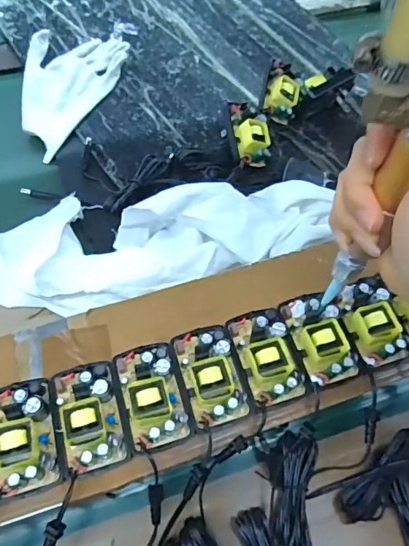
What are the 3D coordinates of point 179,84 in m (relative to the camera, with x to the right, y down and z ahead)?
(-0.030, -0.222, 0.519)

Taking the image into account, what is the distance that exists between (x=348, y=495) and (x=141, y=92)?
452mm

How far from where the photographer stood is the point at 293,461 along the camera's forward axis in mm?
324

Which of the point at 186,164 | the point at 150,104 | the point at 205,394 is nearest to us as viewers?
the point at 205,394

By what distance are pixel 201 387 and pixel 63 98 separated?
1.207 ft

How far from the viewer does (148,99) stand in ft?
1.655

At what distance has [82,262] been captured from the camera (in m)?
0.370

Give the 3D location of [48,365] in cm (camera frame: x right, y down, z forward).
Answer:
(-11.2, 6.7, 31.6)

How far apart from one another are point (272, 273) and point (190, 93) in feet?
0.880

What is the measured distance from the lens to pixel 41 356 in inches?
12.60

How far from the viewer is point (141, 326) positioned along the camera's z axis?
13.02 inches

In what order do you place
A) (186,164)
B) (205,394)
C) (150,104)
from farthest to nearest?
(150,104), (186,164), (205,394)

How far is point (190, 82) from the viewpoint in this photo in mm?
520

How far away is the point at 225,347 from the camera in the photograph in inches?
11.89

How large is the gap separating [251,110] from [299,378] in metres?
0.280

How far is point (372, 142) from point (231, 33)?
429 millimetres

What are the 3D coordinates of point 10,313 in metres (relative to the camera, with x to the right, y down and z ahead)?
(-0.167, 0.035, 0.379)

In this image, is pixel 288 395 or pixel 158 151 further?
pixel 158 151

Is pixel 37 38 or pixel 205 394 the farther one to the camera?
pixel 37 38

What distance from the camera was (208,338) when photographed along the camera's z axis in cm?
31.1

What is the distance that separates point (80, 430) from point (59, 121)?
34.2cm

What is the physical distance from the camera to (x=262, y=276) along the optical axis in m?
0.359

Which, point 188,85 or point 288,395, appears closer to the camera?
point 288,395
